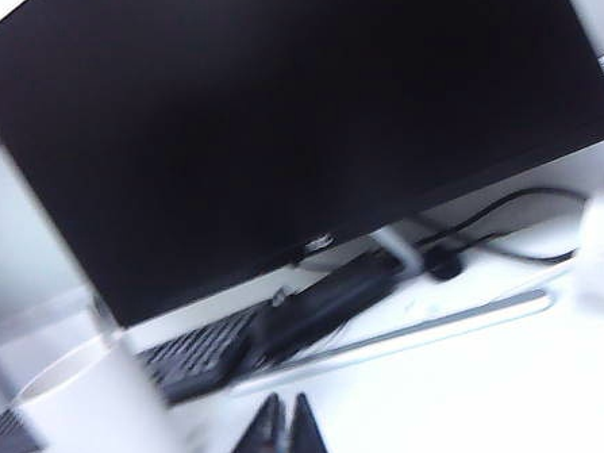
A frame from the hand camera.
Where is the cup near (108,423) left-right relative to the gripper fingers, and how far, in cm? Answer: Something like 15.6 centimetres left.
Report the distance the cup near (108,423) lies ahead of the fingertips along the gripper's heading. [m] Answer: About 0.200 metres along the axis.
